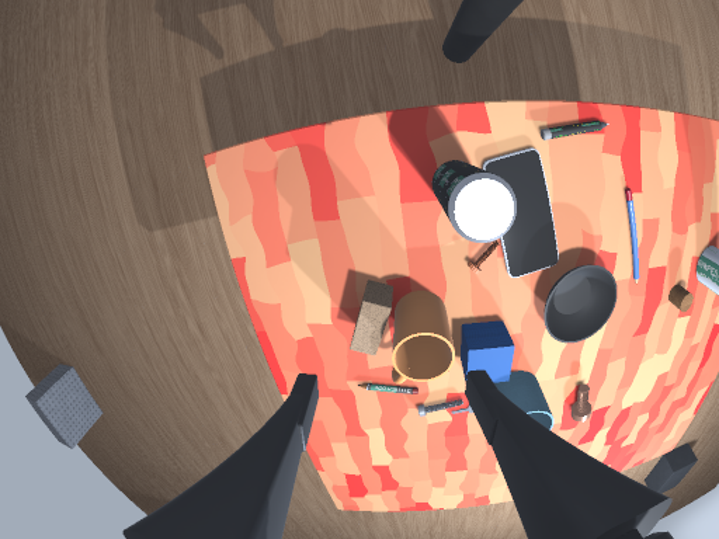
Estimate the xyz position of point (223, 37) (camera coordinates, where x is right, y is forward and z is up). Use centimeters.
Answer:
(-44.7, 79.9, 76.7)

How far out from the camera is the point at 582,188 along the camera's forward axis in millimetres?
314

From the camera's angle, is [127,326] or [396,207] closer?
[396,207]

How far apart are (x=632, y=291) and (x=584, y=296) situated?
95 millimetres

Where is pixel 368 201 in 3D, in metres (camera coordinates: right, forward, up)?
(0.010, 0.358, 0.077)

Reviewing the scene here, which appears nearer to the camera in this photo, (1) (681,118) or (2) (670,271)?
(1) (681,118)

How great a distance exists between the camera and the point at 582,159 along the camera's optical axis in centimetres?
30.1

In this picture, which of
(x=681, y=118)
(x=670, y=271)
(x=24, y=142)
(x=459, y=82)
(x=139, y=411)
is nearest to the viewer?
(x=681, y=118)

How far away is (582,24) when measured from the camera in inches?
24.97

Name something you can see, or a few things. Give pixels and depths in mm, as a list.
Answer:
- can (475,201): 214 mm
- box (372,317): 353 mm
- cube (487,350): 350 mm
- bolt (482,258): 355 mm
- mug (421,350): 384 mm
- phone (532,216): 330 mm

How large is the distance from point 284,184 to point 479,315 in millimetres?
295

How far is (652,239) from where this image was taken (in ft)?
1.045

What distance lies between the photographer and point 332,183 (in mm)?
355

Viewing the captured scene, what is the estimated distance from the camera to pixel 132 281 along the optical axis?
48.81 inches

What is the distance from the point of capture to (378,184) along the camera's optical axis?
34.9cm

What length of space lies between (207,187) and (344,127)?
876 mm

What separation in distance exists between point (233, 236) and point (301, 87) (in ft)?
2.249

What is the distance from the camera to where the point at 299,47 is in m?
0.802
